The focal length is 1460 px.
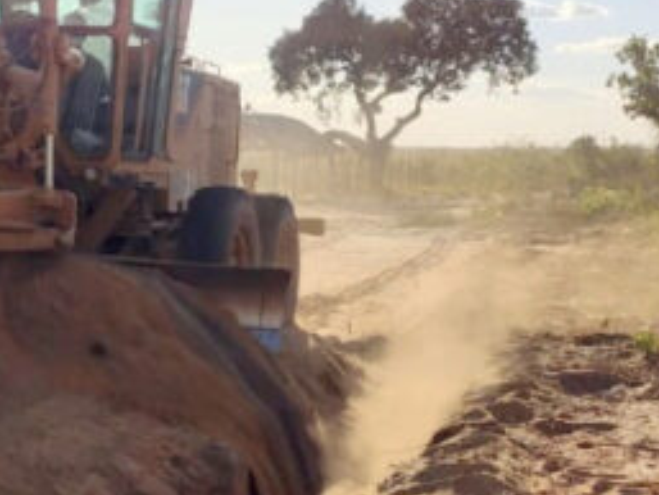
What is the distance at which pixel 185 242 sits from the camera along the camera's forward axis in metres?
10.2

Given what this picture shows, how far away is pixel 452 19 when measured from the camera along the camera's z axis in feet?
156

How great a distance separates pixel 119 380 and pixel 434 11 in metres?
40.9

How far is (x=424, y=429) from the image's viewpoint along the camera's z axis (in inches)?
371

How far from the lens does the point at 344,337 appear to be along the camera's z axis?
13946 mm

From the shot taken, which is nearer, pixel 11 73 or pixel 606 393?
pixel 11 73

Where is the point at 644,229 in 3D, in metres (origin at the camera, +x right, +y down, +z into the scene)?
(5.01, -0.28, 23.72)

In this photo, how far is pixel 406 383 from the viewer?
450 inches

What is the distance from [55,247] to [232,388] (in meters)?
1.24

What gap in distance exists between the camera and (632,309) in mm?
14461

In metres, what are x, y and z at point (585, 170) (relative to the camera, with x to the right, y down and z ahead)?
(6.81, -2.04, 39.65)

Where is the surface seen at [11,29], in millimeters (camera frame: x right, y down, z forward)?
(-1943, -1334, 8877)

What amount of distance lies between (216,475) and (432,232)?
20.7 metres

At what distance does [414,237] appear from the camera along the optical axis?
26389mm

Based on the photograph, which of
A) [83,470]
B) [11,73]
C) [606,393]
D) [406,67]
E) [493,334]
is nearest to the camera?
[83,470]

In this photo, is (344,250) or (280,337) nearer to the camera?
(280,337)

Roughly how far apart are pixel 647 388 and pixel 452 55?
3839 cm

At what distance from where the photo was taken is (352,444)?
30.3 ft

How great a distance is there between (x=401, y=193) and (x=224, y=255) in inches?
1310

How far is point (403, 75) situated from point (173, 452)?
135ft

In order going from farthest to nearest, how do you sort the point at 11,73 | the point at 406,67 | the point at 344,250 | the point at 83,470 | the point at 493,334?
1. the point at 406,67
2. the point at 344,250
3. the point at 493,334
4. the point at 11,73
5. the point at 83,470

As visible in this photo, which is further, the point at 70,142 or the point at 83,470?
the point at 70,142

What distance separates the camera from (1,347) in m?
7.25
